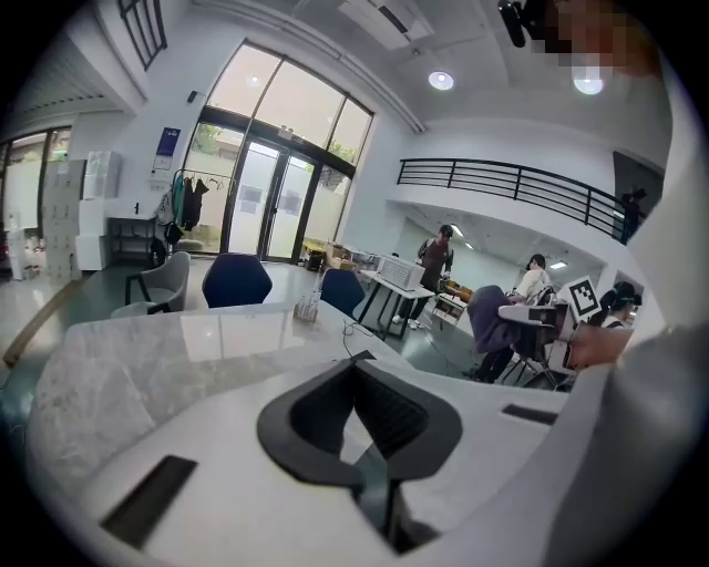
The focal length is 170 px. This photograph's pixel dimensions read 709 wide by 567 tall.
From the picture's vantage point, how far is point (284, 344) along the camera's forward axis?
528 mm

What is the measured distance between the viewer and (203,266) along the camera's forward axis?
2383 mm

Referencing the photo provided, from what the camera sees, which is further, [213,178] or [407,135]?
[407,135]

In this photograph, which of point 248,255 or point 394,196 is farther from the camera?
point 394,196

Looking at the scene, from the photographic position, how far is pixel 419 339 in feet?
7.563

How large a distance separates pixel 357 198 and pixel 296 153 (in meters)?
1.765

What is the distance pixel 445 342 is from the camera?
2.425 m

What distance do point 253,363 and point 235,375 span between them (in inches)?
2.53

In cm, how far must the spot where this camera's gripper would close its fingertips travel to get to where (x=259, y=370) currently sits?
44.1

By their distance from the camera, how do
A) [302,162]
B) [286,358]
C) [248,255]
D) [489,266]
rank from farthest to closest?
[489,266] → [302,162] → [248,255] → [286,358]

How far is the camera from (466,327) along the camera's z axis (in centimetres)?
311.2

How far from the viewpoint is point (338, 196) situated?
157.49 inches

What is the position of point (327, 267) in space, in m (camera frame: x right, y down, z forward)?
(-0.586, -0.277, 3.893)

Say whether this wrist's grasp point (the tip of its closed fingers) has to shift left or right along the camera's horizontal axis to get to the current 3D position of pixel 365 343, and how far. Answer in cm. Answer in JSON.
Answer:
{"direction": "right", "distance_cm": 4.6}

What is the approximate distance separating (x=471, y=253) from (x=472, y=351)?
4.084 metres

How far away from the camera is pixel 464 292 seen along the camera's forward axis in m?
4.912

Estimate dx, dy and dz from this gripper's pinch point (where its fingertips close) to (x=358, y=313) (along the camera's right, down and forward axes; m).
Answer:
(0.084, 0.471, 2.363)

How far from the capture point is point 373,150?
3657 millimetres

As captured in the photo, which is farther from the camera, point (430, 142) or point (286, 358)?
point (430, 142)

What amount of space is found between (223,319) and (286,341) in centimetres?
26.1

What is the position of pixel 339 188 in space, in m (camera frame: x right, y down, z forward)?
(-0.321, -2.298, 3.931)

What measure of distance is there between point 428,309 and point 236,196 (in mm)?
4734

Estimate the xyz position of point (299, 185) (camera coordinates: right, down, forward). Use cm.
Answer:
(-115.2, -206.0, 329.9)

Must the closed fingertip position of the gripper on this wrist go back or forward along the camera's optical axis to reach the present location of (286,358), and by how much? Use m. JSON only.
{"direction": "forward", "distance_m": 0.367}

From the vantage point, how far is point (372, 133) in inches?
137.91

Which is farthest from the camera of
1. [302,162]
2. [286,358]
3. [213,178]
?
[302,162]

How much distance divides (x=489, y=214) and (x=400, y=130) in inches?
139.59
